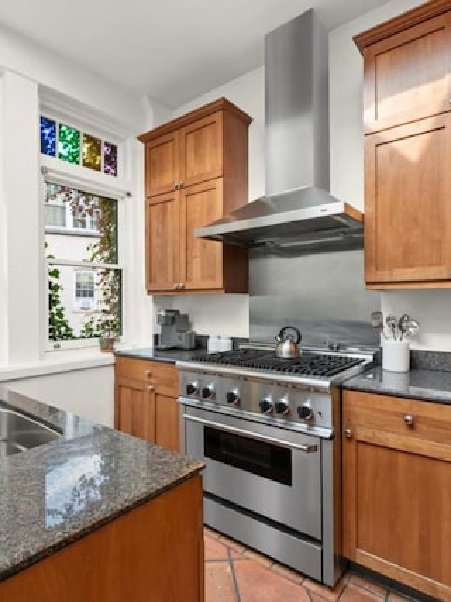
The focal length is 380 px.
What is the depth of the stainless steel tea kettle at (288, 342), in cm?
229.9
